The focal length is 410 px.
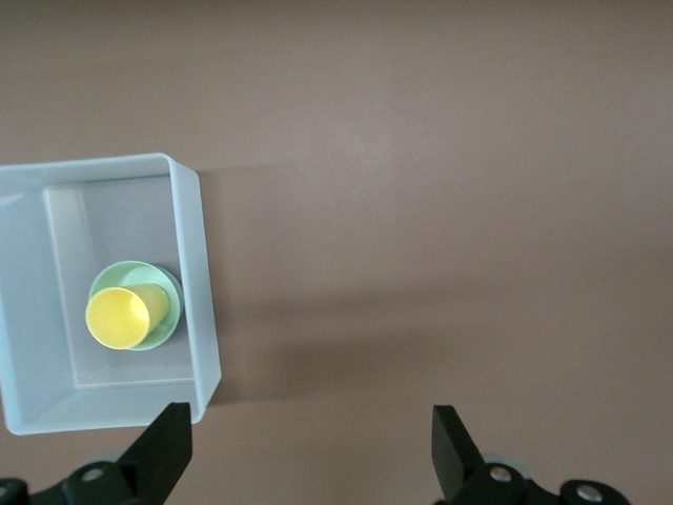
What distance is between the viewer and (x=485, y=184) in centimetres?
54.8

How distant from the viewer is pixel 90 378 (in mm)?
595

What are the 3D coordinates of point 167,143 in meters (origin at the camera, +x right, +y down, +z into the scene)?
(-0.234, -0.154, 0.552)

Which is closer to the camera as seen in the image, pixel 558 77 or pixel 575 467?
pixel 558 77

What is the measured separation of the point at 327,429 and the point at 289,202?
0.333m

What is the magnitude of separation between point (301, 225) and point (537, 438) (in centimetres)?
46.0

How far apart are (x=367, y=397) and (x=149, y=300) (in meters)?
0.324

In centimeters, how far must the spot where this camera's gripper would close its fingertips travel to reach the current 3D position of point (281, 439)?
48.6

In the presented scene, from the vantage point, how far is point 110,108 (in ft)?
1.798

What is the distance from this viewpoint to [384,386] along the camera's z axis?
0.584 meters

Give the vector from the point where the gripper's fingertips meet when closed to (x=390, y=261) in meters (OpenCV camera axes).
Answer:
(0.080, -0.056, 0.399)

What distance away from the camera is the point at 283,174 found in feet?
1.813

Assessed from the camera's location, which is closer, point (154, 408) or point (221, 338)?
point (154, 408)

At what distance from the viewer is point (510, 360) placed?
576 mm

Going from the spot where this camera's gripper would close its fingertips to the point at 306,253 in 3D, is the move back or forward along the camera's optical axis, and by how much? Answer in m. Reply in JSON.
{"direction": "forward", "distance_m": 0.400}

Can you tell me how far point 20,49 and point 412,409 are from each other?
2.394 feet

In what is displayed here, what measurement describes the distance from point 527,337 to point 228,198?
459 mm

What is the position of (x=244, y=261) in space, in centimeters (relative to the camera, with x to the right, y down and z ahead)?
(-13.3, 0.6, 56.8)

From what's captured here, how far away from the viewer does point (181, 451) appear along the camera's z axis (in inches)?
5.60

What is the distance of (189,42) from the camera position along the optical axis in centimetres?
53.6

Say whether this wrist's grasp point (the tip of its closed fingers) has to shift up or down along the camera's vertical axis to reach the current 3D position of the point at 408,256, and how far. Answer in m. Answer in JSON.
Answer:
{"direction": "up", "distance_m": 0.063}

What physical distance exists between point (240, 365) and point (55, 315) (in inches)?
10.61

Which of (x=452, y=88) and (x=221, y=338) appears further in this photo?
(x=221, y=338)

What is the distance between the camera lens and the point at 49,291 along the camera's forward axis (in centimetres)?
56.5

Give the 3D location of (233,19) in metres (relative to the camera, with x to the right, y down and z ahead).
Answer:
(-0.139, -0.312, 0.532)
